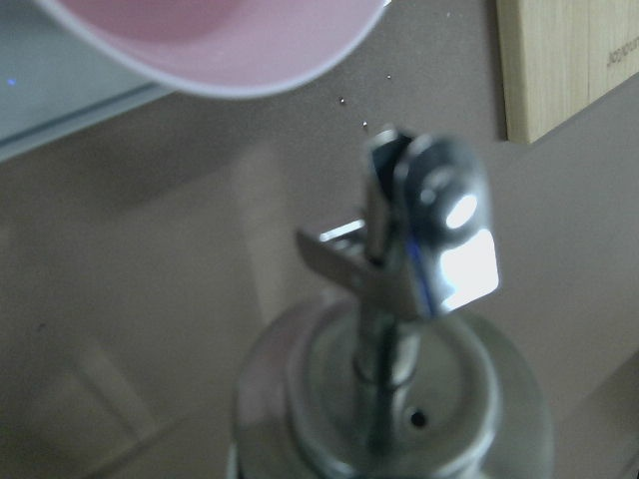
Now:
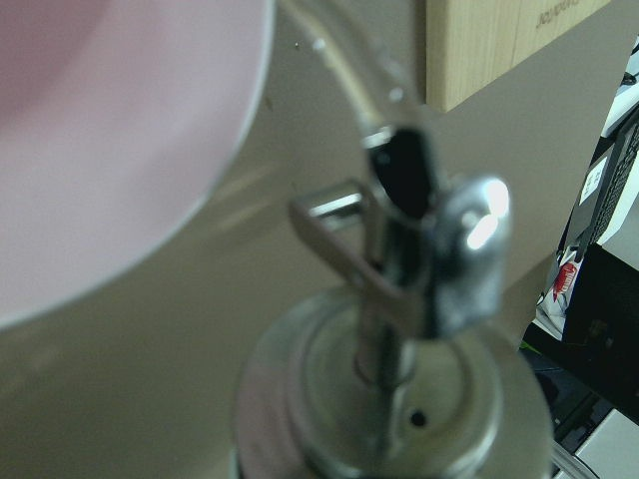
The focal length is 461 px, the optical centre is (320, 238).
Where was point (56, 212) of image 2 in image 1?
[244, 58]
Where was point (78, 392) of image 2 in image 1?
[183, 419]
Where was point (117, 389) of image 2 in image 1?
[218, 423]
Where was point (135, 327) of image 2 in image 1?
[240, 350]
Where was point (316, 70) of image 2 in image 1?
[406, 99]
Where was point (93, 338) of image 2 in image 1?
[202, 356]
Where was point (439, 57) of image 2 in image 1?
[518, 90]
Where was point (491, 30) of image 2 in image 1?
[564, 65]
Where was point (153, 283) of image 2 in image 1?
[259, 302]
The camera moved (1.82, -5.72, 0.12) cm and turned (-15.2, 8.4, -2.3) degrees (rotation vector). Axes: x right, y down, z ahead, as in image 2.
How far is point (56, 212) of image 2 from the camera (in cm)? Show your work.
In image 1: (244, 58)
Lens distortion: small
Corrected for the turn = (244, 58) rotated by (15.2, -8.4, 2.3) degrees = (165, -120)
Parallax in y = -120 - 212 = -332 px
Pixels from centre = -120 - 238 = -358 px
Depth = (focal length * move down - pixels from centre * move ahead) / parallax = (461 * (-5.72) - (-358) * 0.12) / (-332) = (-2636.92 - (-42.96)) / (-332) = -2593.96 / (-332) = 7.8 cm
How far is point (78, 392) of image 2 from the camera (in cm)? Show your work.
In image 1: (183, 419)
Lens distortion: small
Corrected for the turn = (183, 419) rotated by (15.2, -8.4, 2.3) degrees = (112, 287)
Parallax in y = 287 - 392 = -105 px
Pixels from centre = 287 - 238 = 49 px
Depth = (focal length * move down - pixels from centre * move ahead) / parallax = (461 * (-5.72) - 49 * 0.12) / (-105) = (-2636.92 - 5.88) / (-105) = -2642.8 / (-105) = 25.2 cm
